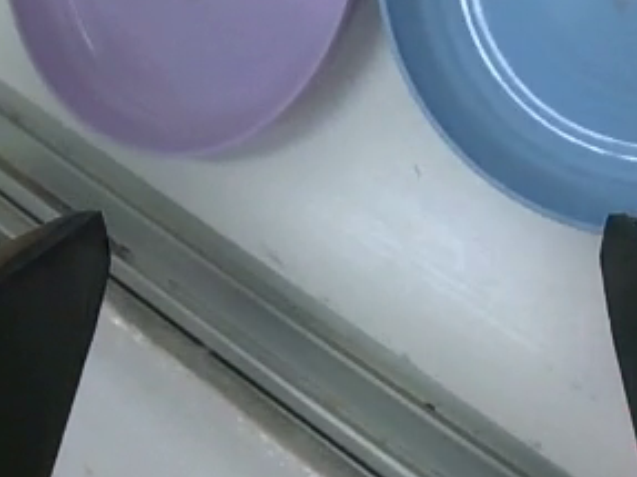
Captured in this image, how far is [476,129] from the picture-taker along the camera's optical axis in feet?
1.039

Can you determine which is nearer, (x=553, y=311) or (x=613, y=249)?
(x=613, y=249)

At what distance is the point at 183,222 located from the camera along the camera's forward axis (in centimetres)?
42.2

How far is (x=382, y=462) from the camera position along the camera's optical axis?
392 millimetres

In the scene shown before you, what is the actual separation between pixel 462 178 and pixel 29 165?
9.67 inches

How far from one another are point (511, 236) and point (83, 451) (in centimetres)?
26.6

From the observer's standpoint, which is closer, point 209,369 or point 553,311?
point 553,311

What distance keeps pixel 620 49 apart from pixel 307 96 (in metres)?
0.133

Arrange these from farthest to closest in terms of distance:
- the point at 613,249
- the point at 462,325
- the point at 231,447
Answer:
1. the point at 231,447
2. the point at 462,325
3. the point at 613,249

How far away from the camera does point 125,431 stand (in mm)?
459

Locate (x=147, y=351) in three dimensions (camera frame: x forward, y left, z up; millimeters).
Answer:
(441, 82, -54)

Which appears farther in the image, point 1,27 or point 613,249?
point 1,27

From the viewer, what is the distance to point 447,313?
0.357 meters

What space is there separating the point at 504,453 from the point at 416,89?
15.2cm

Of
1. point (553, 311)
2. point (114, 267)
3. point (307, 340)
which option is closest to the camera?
point (553, 311)

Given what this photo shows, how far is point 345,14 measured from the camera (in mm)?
341

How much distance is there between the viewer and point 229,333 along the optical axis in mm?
422

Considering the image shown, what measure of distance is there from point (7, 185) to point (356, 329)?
0.721 feet

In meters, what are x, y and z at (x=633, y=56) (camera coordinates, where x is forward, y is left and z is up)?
(0.296, -0.112, 0.064)

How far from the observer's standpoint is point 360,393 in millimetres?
388

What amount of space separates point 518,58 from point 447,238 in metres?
0.077

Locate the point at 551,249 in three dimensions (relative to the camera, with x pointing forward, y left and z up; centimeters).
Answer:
(32.8, -8.8, -0.4)

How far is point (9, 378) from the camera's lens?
118 millimetres
